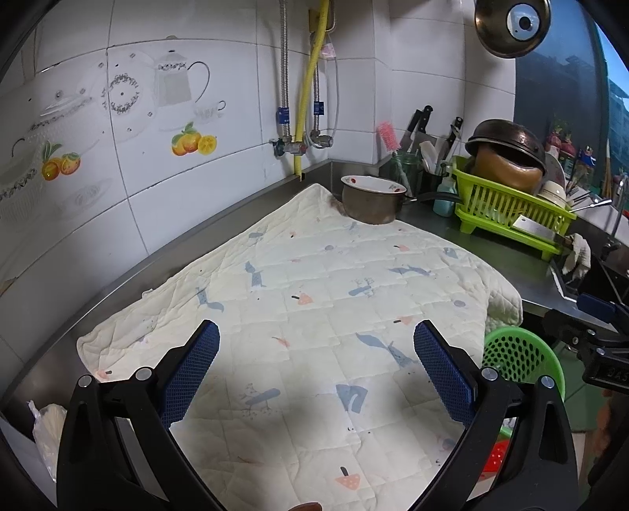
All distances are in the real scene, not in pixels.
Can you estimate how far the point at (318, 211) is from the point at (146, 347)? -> about 54.8 cm
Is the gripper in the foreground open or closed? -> The gripper is open.
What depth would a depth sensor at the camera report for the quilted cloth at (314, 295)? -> about 42.3 cm
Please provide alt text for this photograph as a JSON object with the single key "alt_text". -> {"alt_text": "A pale quilted cloth with small printed figures spread over a kitchen counter, with a saucepan, a green dish rack and black gripper jaws in view."}
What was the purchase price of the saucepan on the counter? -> The photo cannot show that.
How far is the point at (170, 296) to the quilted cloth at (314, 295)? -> about 25.2 cm
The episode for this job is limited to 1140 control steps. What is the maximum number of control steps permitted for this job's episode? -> The episode is limited to 1140 control steps.
